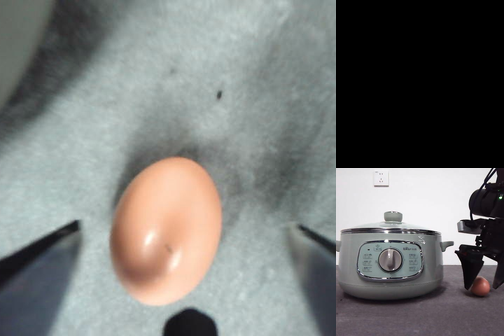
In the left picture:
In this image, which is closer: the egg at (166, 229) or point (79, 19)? The egg at (166, 229).
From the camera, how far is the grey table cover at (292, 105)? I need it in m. 0.141 m.
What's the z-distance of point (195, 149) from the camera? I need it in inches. 5.8 in.
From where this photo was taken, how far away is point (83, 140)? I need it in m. 0.154 m.
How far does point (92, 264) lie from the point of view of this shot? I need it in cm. 15.6 cm.
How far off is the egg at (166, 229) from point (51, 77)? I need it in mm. 94 mm.
